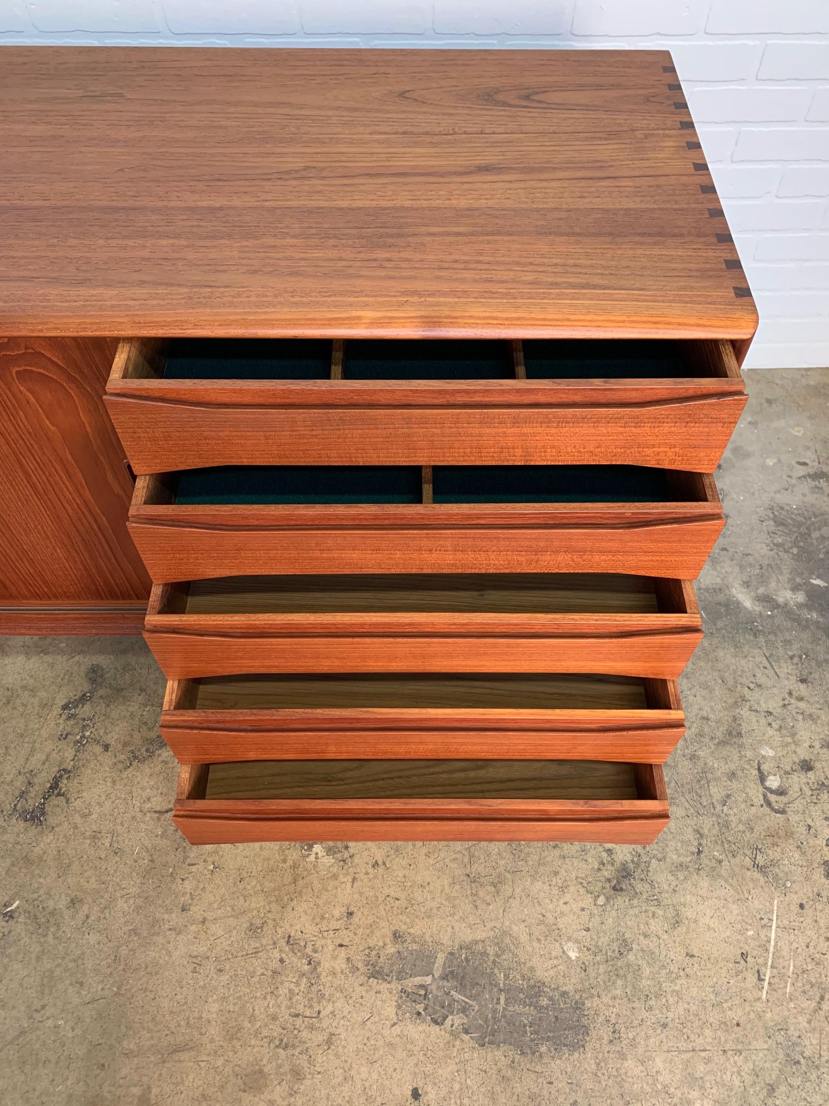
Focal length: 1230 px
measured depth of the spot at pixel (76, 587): 131.7cm.
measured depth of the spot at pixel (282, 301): 94.9cm.
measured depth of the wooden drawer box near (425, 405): 94.1cm.
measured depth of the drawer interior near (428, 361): 107.4cm.
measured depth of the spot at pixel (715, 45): 129.1cm.
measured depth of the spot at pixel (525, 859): 123.1cm.
